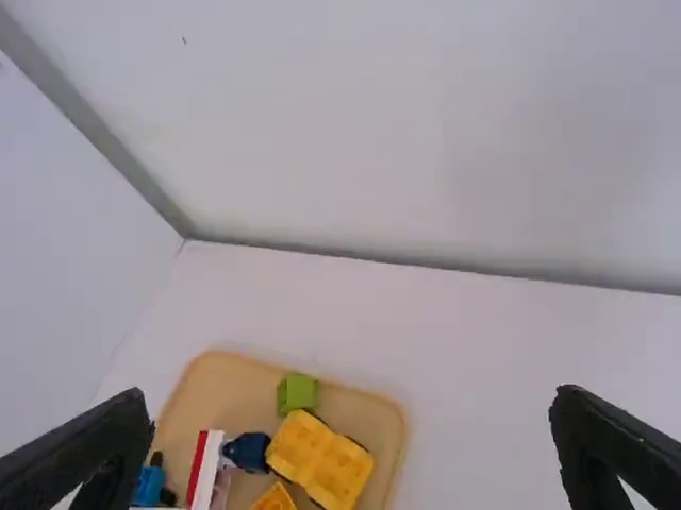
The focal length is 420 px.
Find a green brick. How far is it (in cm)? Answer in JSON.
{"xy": [296, 394], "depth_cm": 41.6}
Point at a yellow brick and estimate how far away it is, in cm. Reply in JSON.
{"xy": [320, 460], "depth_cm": 36.9}
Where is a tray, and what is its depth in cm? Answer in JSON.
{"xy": [396, 426], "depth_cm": 38.9}
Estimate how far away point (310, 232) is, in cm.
55.5
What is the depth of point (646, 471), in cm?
6.6
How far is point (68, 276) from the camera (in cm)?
47.6
